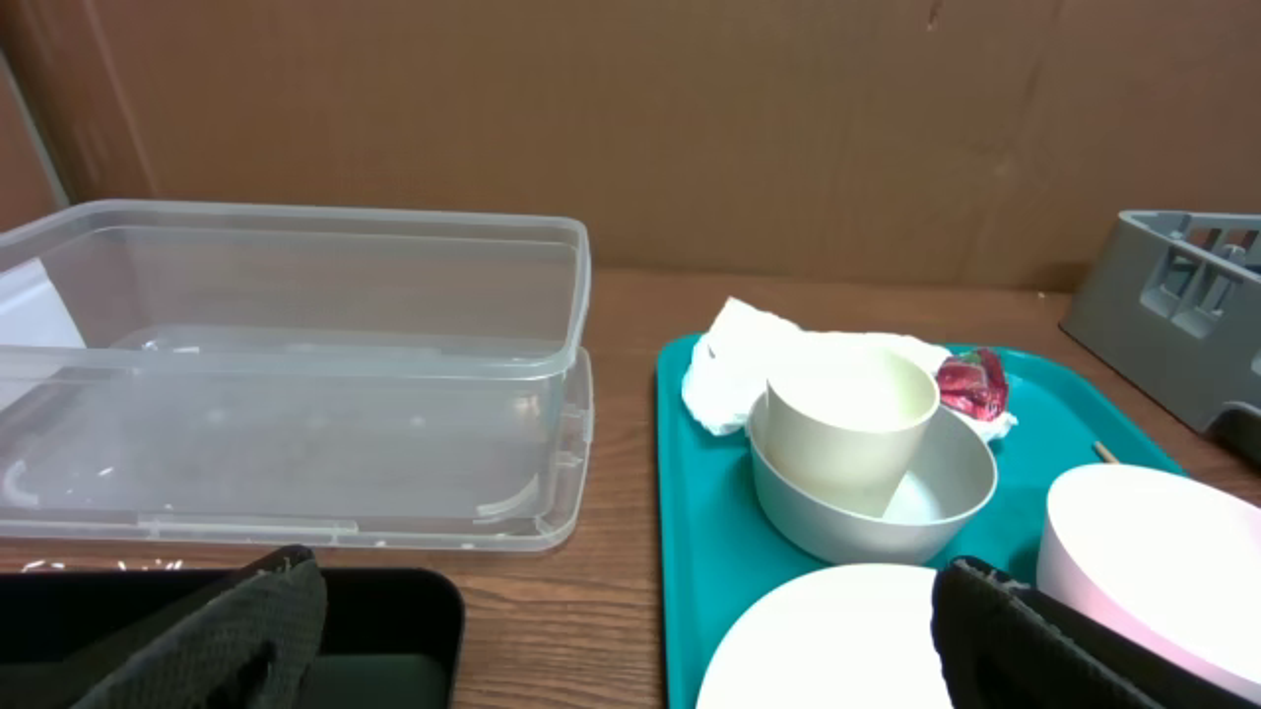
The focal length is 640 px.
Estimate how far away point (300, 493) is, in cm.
30.6
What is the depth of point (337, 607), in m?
0.245
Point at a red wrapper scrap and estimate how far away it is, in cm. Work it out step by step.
Location: (970, 377)
Edges: (963, 353), (982, 419)
Size in the image = sqrt((982 - 963)^2 + (419 - 353)^2) = 69 px
Real size ≈ 4.3 cm
Distance from the camera = focal length * real size / size in the image = 640 * 4.3 / 69 = 39.9 cm
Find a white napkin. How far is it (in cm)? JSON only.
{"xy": [745, 337], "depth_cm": 44.8}
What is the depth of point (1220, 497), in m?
0.297
